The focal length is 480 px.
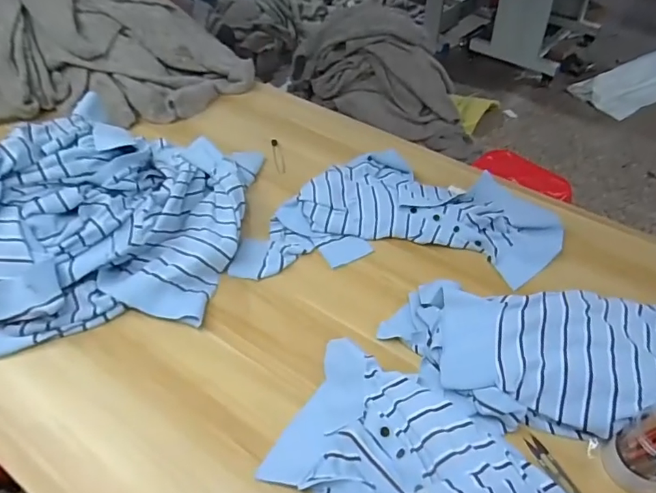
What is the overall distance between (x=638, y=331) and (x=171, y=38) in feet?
4.368

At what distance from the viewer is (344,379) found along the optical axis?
2.404 ft

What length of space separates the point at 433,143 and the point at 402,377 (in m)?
1.758

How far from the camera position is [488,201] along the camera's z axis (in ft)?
3.328

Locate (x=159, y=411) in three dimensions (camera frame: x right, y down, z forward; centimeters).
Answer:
(-24.8, 24.8, 75.6)

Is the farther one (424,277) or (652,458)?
(424,277)

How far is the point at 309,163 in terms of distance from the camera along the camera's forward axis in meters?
1.174

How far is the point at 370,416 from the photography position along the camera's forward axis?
0.671m

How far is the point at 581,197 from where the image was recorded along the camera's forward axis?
2.278 m

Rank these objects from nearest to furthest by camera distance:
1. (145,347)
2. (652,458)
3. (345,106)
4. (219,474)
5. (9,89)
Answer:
(652,458) < (219,474) < (145,347) < (9,89) < (345,106)

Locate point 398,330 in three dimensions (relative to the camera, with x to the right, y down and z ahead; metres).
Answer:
(0.123, 0.143, 0.808)

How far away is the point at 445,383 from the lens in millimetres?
711

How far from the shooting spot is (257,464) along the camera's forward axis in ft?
2.243

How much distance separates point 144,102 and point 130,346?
72.2 centimetres

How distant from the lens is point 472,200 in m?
1.027

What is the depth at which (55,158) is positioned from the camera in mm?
944

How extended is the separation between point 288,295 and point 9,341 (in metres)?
0.445

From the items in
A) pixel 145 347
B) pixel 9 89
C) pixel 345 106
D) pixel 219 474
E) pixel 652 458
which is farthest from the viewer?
pixel 345 106

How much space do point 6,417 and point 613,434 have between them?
865mm

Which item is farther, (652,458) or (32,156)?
(32,156)

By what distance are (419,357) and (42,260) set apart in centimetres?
64.0

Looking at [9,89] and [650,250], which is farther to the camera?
[9,89]

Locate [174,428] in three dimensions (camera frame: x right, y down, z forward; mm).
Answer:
(-221, 267, 735)
